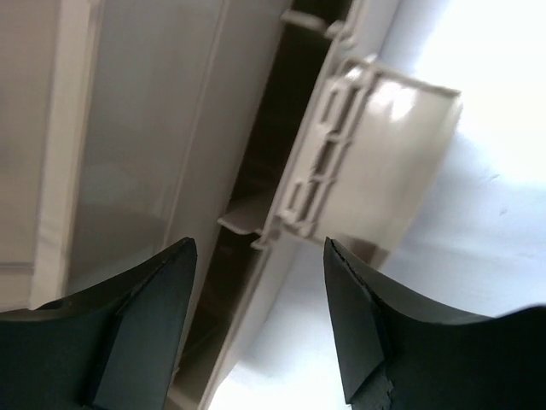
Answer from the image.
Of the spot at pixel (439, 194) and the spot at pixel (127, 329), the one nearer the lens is the spot at pixel (127, 329).
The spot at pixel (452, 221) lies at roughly 22.3 centimeters from the camera.
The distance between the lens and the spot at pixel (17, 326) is 4.6 centimeters.
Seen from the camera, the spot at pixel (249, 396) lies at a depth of 33.9 centimeters.
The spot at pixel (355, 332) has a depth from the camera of 9.5 centimeters.
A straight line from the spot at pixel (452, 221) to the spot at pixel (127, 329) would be 21.3 centimeters long.
